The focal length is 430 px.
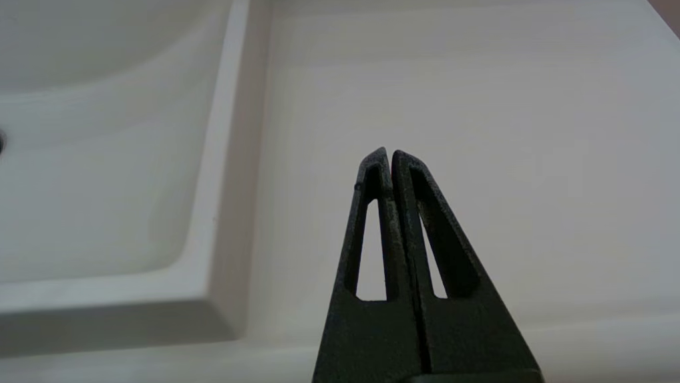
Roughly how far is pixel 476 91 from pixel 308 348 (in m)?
0.242

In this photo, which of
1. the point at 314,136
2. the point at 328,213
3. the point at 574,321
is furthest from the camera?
the point at 314,136

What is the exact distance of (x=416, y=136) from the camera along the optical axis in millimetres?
332

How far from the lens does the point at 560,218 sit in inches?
11.16

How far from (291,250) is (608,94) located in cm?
28.8

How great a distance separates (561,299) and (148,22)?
0.428 metres

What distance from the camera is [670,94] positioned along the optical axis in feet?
1.114

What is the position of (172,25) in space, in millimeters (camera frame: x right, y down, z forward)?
(-163, -162, 425)

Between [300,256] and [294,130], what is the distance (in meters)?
0.109

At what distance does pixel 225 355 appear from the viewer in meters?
0.251

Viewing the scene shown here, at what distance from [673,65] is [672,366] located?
10.49 inches

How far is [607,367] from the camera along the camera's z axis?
9.19 inches

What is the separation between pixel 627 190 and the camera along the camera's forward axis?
0.292 metres

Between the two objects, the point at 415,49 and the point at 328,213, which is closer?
the point at 328,213

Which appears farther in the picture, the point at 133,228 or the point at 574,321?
the point at 133,228

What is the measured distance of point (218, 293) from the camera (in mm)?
223

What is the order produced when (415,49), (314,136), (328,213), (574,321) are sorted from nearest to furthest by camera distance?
(574,321)
(328,213)
(314,136)
(415,49)

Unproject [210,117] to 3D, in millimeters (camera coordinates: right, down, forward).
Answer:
(-80, -46, 273)

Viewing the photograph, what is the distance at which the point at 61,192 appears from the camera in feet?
1.229

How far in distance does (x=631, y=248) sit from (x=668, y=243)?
0.025 m

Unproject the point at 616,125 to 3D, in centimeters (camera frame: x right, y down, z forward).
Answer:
(21.8, -5.2, 32.5)

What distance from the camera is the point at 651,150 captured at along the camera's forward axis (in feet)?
1.014
